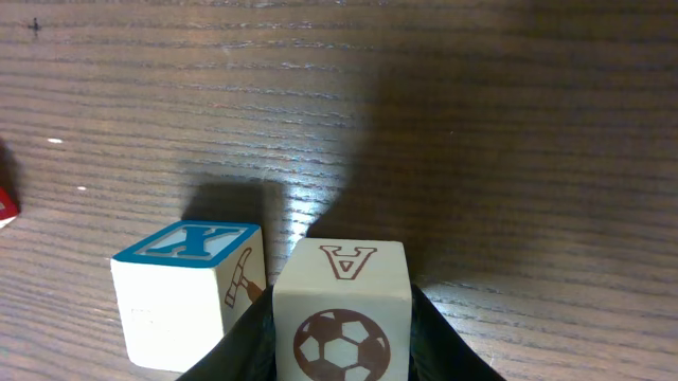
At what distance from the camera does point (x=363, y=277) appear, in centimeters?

7.9cm.

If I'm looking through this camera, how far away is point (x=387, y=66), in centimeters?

8.9cm.

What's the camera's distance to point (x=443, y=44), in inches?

3.3in.

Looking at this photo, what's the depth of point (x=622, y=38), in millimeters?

77mm.

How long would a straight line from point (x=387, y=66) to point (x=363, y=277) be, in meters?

0.054m.

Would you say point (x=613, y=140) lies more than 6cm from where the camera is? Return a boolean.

True

